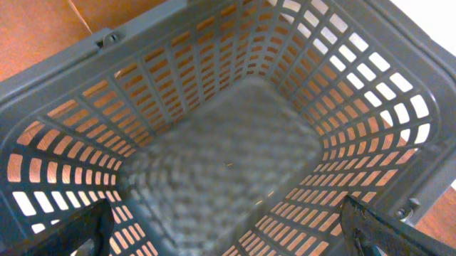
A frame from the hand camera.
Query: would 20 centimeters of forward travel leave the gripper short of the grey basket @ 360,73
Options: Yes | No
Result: Yes
